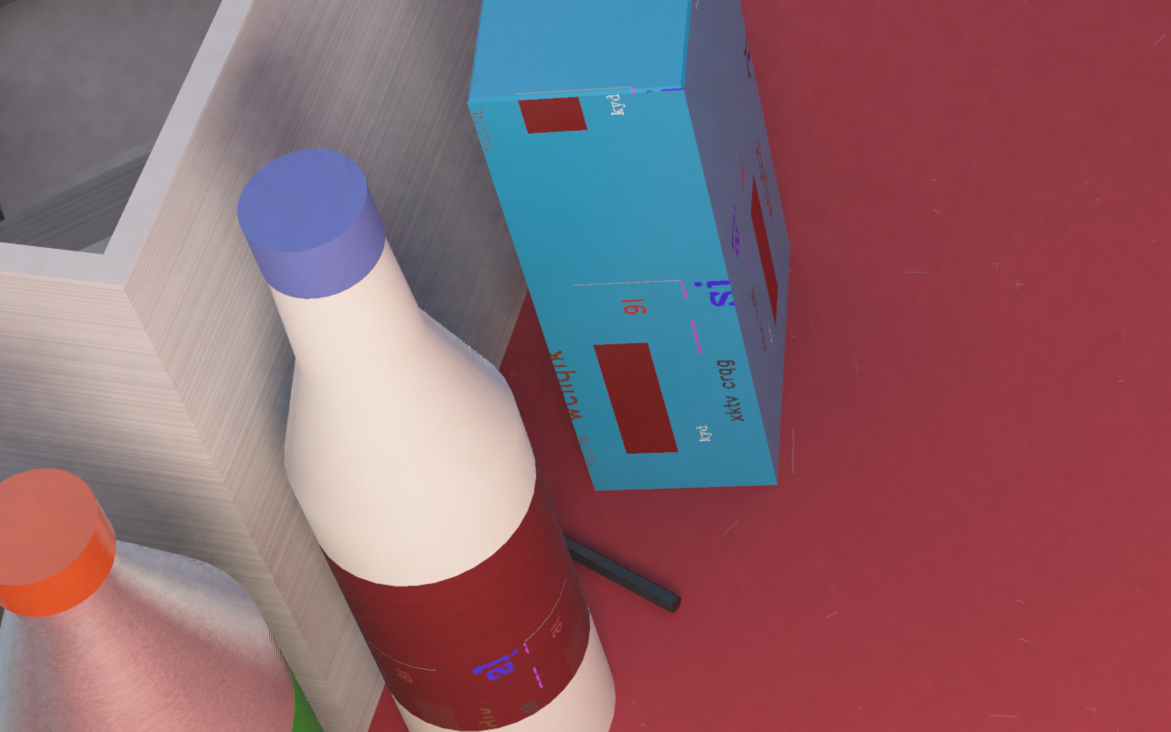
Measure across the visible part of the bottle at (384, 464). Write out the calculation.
True size ≈ 5.9 cm
Edge pixels: (296, 497), (520, 416)
Size in pixels = √((520 - 296)² + (497 - 416)²) = 238 px
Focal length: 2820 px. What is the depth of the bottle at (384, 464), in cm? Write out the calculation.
Distance from the camera = focal length · true size / size in pixels = 2820 · 5.9 / 238 = 69.9 cm
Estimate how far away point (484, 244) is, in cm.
86.2
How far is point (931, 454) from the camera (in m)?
0.839
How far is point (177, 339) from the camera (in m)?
0.672
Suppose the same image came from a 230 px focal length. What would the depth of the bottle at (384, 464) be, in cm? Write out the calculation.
Distance from the camera = focal length · true size / size in pixels = 230 · 5.9 / 238 = 5.7 cm
